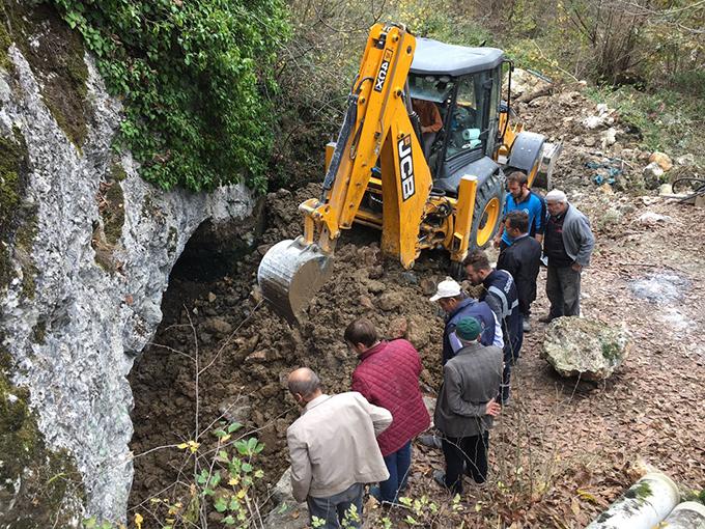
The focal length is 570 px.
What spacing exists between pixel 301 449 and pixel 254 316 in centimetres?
341

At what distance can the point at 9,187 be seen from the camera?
3232mm

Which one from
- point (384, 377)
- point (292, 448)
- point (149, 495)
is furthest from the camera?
point (149, 495)

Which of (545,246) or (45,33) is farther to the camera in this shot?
(545,246)

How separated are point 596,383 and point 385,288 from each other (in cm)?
236

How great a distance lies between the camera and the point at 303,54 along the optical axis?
333 inches

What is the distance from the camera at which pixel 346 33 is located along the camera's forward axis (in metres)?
9.55

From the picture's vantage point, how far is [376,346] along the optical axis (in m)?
3.94

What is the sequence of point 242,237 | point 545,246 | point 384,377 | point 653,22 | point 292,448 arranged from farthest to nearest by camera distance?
point 653,22, point 242,237, point 545,246, point 384,377, point 292,448

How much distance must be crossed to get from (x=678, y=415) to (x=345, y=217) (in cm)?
362

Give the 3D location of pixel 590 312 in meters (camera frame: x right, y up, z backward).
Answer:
(2.93, -0.59, -6.98)

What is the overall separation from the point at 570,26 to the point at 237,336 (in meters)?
14.0

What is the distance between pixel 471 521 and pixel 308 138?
261 inches

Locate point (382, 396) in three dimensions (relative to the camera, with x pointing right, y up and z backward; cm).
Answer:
(20, -89, -384)

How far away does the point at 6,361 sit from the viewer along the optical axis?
303cm

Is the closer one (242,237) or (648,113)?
(242,237)

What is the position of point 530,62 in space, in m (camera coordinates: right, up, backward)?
(4.91, 5.57, -15.67)

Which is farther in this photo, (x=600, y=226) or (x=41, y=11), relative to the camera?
(x=600, y=226)

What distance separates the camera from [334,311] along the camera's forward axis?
240 inches

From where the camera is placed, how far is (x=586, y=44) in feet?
50.1

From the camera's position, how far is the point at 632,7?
537 inches

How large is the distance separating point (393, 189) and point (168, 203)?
2.27 m

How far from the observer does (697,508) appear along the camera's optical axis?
3791 mm
